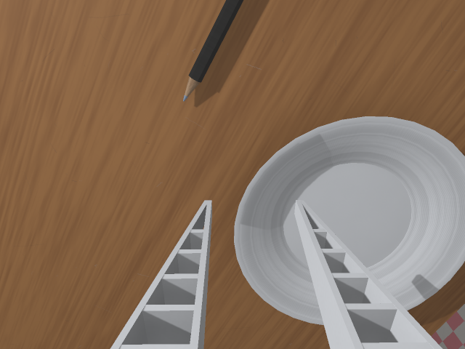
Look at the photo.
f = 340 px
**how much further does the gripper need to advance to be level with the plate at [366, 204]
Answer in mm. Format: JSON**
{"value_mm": 76}

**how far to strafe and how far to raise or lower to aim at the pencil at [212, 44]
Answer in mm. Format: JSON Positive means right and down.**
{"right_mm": -18, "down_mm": -51}

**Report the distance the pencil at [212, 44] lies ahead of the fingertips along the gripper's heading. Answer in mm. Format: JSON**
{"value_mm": 82}

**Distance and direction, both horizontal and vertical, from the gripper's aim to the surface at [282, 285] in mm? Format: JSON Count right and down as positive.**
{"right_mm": 27, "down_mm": 106}

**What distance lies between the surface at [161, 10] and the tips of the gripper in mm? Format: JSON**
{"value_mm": 122}

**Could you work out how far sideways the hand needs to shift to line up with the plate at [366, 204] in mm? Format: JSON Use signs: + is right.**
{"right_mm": 81}

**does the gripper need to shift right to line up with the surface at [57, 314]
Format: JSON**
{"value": false}

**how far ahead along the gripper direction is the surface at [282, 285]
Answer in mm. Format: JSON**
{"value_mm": 61}

